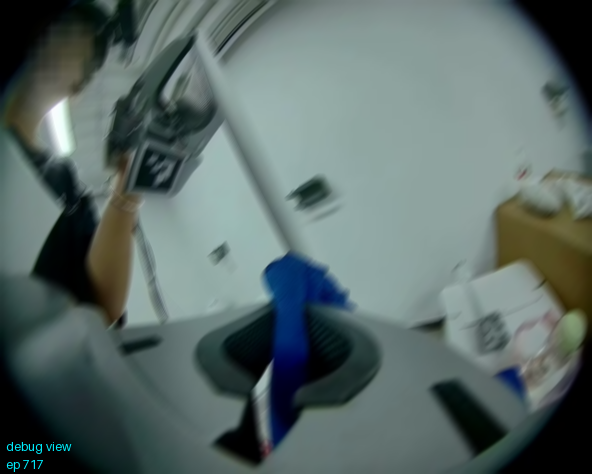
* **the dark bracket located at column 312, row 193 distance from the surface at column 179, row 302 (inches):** 96.0
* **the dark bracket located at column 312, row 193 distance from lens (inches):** 26.1
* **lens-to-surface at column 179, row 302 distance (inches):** 65.9
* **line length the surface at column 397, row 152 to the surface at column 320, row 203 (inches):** 17.0
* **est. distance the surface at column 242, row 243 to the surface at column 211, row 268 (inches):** 36.7
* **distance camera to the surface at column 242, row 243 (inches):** 45.4
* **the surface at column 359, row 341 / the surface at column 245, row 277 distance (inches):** 55.2
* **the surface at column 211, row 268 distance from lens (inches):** 66.6
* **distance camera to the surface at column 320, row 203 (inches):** 28.0
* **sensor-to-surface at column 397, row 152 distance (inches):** 18.0
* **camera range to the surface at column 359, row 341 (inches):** 2.1
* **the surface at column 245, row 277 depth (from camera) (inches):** 51.5
